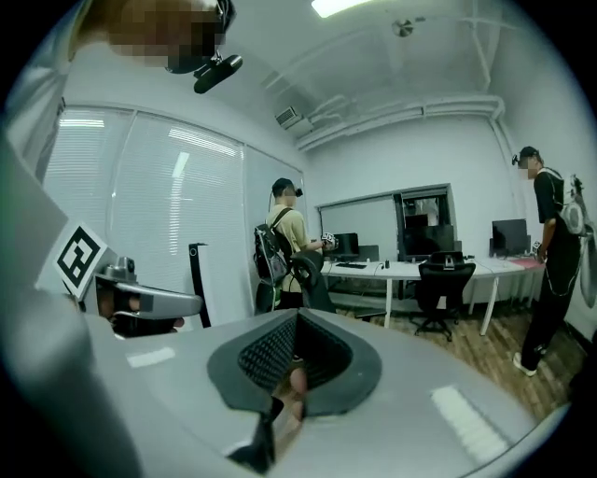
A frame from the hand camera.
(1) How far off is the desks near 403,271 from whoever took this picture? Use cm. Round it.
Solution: Approx. 136 cm.
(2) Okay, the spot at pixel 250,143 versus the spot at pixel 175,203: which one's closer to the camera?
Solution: The spot at pixel 175,203.
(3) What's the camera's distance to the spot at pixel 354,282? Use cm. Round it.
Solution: Approx. 290 cm.
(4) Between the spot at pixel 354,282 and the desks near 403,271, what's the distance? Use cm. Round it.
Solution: Approx. 165 cm.
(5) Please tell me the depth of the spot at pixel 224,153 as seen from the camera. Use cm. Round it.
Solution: Approx. 124 cm.
